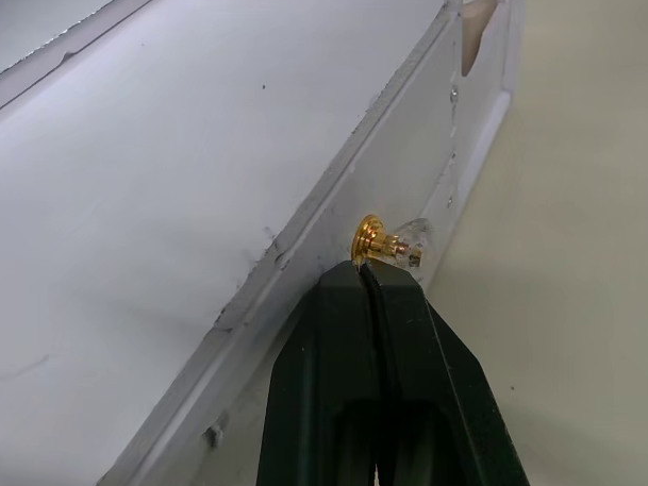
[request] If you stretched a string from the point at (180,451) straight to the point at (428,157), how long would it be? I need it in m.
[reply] Around 0.106 m
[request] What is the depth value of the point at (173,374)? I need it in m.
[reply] Around 0.063 m
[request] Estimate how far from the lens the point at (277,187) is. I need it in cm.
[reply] Around 8.3 cm
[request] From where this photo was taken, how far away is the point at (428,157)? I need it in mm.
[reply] Around 133 mm
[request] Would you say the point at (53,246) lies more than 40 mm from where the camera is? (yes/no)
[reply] Yes
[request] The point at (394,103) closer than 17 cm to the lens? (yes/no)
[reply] Yes
